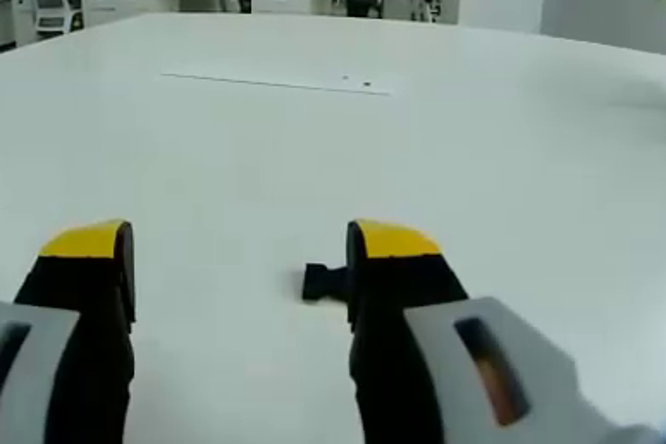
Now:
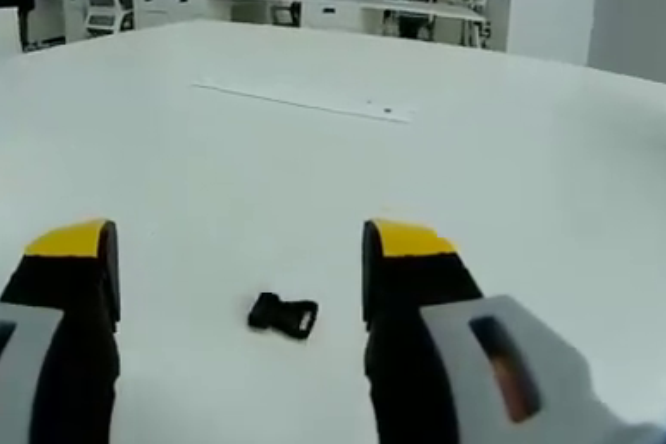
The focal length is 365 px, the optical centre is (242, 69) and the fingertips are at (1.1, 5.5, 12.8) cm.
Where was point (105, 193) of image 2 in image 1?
[95, 189]
